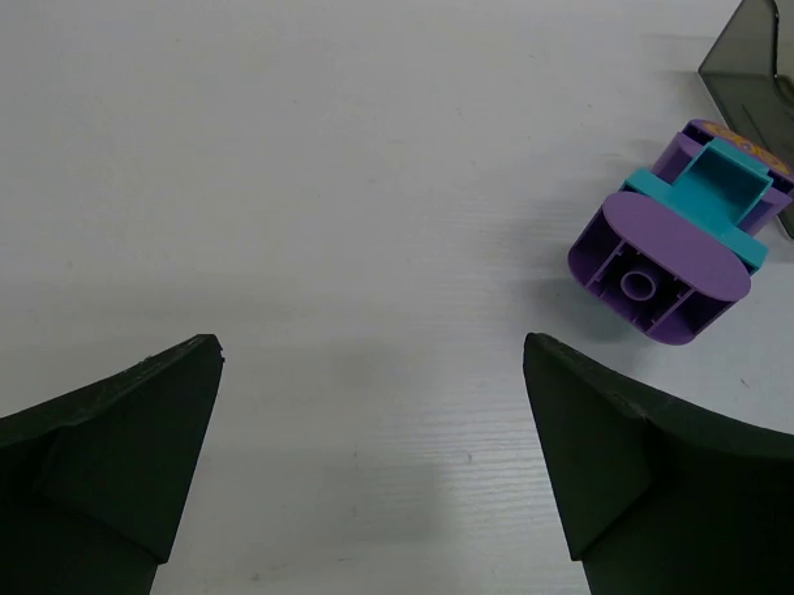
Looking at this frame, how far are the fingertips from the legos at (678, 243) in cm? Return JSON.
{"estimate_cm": 13.4}
